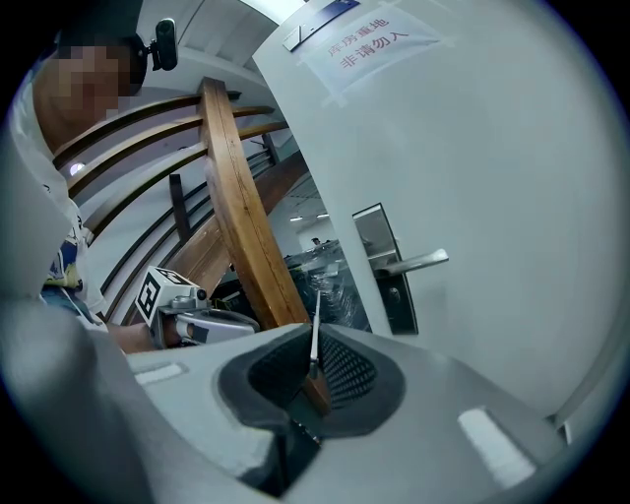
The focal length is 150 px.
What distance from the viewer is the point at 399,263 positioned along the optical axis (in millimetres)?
255

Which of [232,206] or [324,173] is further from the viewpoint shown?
[232,206]

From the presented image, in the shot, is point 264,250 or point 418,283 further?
point 264,250

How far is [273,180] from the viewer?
87.3 cm

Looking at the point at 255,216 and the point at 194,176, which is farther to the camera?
the point at 194,176

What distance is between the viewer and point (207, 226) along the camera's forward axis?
0.509m

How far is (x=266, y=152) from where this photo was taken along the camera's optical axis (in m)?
2.693

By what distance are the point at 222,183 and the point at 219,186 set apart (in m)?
0.028

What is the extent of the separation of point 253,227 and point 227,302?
0.631m

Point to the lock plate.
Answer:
[384,261]

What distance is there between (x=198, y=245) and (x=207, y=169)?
1.143 feet

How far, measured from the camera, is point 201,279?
0.445 metres

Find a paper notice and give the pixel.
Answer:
(370, 38)

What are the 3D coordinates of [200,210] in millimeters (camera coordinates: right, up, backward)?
(-1425, 505, -1526)

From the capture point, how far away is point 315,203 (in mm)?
3462

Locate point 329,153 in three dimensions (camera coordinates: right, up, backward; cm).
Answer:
(3.1, 23.5, -31.7)

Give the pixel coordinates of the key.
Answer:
(315,339)

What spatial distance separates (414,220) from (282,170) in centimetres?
98.0

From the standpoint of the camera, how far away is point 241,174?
0.543 meters

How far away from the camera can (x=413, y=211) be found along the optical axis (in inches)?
10.05
